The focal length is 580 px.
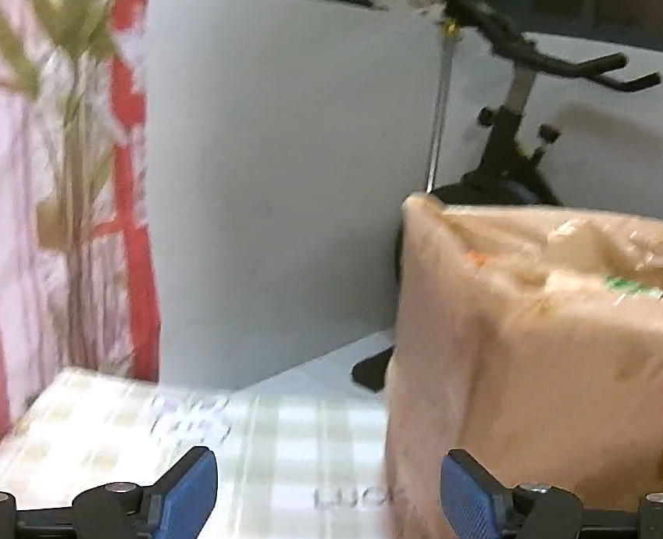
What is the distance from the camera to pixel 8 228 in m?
0.48

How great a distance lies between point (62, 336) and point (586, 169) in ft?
4.55

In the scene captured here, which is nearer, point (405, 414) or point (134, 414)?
point (405, 414)

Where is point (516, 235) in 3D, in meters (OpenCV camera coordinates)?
(0.130, -0.025, 0.400)

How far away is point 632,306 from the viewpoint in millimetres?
221

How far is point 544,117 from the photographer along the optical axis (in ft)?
5.09

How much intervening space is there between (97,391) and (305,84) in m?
1.02

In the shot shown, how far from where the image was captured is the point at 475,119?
1.72 m

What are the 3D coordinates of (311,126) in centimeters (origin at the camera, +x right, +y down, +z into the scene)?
(-4.8, -35.2, 141.7)

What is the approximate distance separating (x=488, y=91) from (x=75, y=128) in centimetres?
138.0

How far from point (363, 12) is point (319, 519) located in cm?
136.7

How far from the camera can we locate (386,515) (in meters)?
0.40

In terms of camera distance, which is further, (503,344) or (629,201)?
(629,201)

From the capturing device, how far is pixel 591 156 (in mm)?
1475

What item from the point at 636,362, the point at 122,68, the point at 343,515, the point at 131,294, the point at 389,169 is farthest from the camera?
the point at 389,169

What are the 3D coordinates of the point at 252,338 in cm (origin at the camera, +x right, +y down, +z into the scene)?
(-19.6, 17.0, 143.7)

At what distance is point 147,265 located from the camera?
81.8cm

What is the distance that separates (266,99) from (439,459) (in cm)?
115.3

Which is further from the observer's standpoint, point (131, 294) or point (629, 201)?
point (629, 201)

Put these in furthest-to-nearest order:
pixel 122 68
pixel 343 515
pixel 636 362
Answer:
1. pixel 122 68
2. pixel 343 515
3. pixel 636 362

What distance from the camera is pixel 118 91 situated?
688mm

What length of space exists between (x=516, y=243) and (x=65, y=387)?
441 millimetres

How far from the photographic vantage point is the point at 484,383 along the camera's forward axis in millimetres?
231
